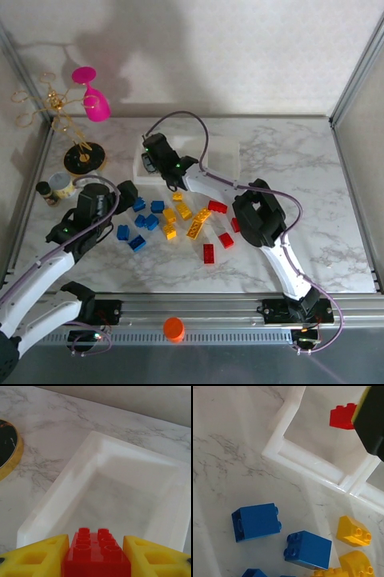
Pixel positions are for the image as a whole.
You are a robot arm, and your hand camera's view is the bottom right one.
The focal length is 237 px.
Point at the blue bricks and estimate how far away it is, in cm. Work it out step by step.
Position in the image: (255, 521)
Endpoints: (233, 526), (277, 517)
Apparent span = sqrt((277 - 233)^2 + (526 - 517)^2) = 45 px
Physical span ≈ 4.7 cm
Distance = focal length * physical span / apparent span = 237 * 4.7 / 45 = 24.8 cm
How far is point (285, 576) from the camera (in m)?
0.250
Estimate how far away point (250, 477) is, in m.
0.284
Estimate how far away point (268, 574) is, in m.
0.254
